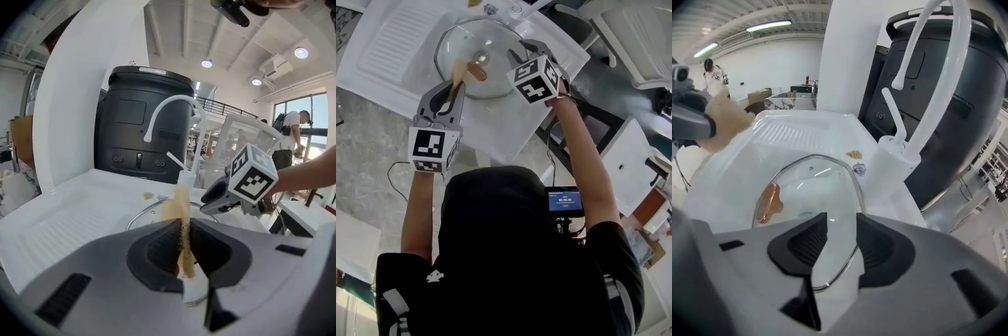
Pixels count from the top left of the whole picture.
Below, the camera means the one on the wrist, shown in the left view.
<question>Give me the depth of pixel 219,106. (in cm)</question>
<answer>459 centimeters.</answer>
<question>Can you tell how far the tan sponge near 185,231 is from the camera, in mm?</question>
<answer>93 millimeters.</answer>
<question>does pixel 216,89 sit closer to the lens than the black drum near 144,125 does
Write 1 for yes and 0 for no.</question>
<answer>0</answer>
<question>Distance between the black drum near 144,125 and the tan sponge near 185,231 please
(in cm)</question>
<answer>52 centimeters.</answer>
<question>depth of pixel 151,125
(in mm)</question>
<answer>362 millimeters.</answer>
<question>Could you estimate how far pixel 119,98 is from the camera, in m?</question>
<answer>0.45 meters.</answer>
